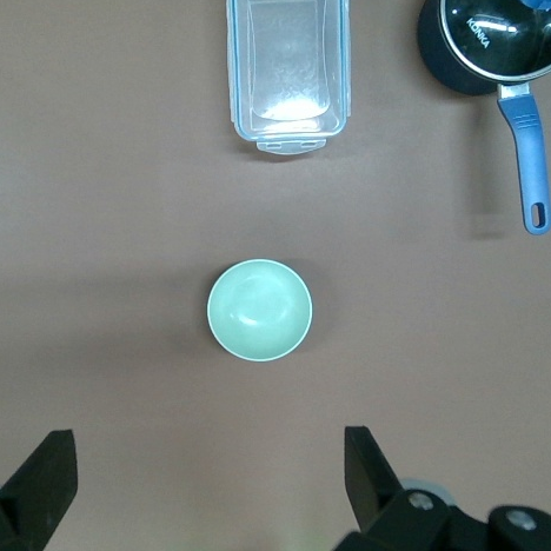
| the bowl at pixel (x=259, y=310)_width | 139 mm |
| range to the bowl at pixel (x=259, y=310) | 631 mm |
